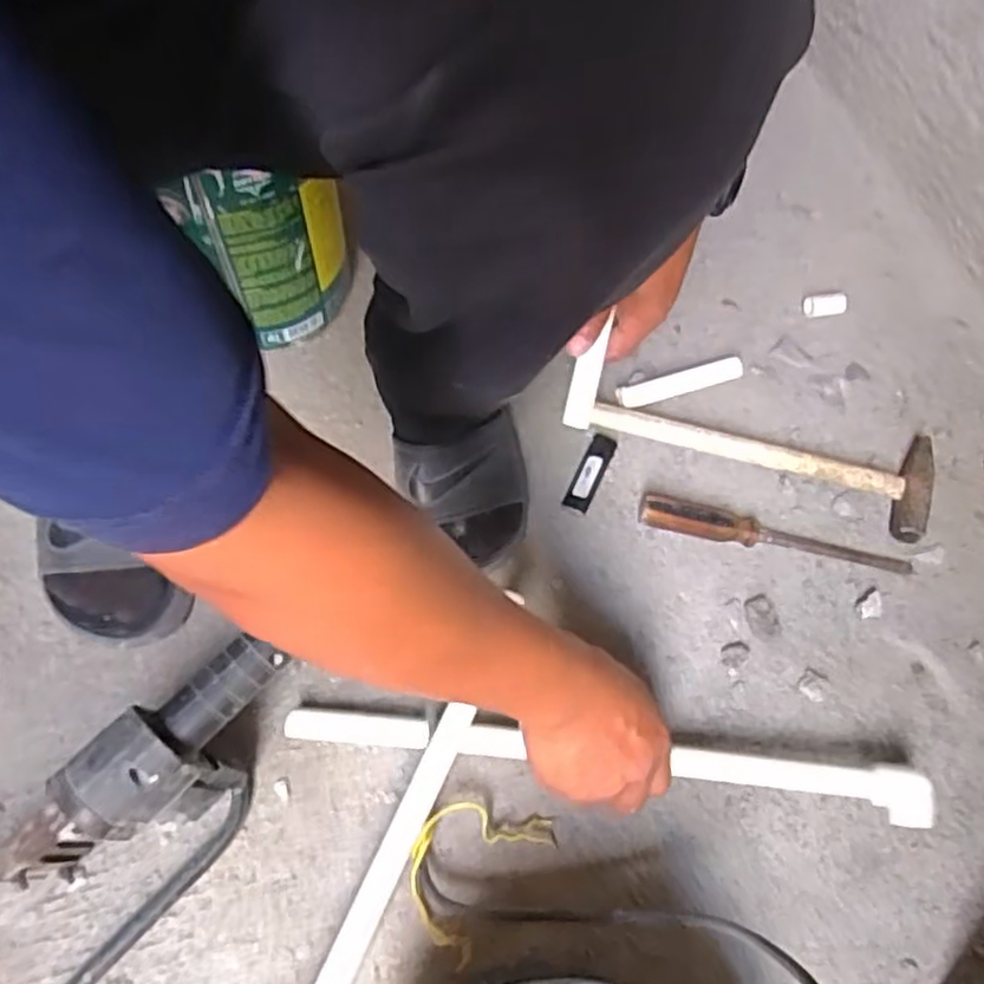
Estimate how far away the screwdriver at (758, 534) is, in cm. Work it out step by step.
Edges: (639, 506), (913, 570)
Physical size across the line of sight ≈ 23.8 cm
Size in pixels = √((913 − 639)² + (570 − 506)²) = 281 px
Focal length ≈ 790 px
Distance = focal length × physical size / size in pixels = 790 × 23.8 / 281 = 66.9 cm
